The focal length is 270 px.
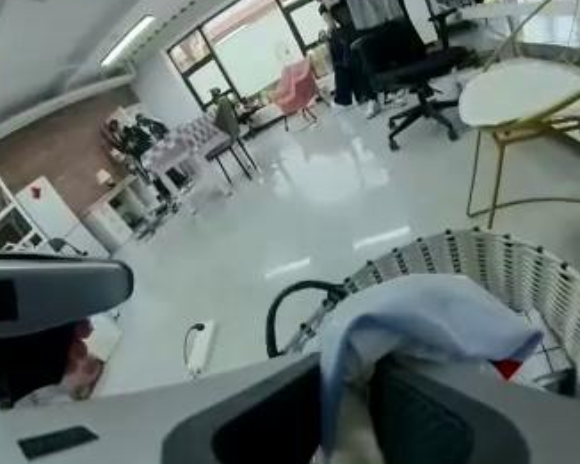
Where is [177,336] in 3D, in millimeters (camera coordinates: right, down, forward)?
(-582, 519, 1317)

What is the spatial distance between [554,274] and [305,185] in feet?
5.55

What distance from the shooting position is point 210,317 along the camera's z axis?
4.207 feet

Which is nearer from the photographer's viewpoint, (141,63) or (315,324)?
(315,324)

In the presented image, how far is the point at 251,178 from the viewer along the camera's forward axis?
2.73 meters

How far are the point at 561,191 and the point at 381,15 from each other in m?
1.54

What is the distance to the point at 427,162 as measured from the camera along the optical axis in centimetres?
123.5

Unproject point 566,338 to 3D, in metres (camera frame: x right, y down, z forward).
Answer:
(0.327, 0.138, 0.205)

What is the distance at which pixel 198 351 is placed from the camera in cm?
110.1

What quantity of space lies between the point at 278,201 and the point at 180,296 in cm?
87.4

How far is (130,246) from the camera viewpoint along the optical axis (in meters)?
3.64

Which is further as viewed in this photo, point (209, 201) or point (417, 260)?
point (209, 201)

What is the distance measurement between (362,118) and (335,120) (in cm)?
53.1

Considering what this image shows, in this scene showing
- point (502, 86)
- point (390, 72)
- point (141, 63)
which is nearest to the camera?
point (502, 86)

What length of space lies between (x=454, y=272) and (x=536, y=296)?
126mm

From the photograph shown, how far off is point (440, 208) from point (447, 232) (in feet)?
2.33

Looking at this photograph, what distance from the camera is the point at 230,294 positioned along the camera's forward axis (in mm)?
1333

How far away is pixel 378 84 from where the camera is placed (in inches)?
54.96

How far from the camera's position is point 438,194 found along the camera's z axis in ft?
3.30

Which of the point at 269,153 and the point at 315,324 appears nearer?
the point at 315,324

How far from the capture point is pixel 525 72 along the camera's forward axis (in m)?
0.43

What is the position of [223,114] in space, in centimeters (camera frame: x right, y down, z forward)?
(-64.7, -107.3, 242.0)

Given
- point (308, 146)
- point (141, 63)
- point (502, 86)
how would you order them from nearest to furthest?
1. point (502, 86)
2. point (308, 146)
3. point (141, 63)
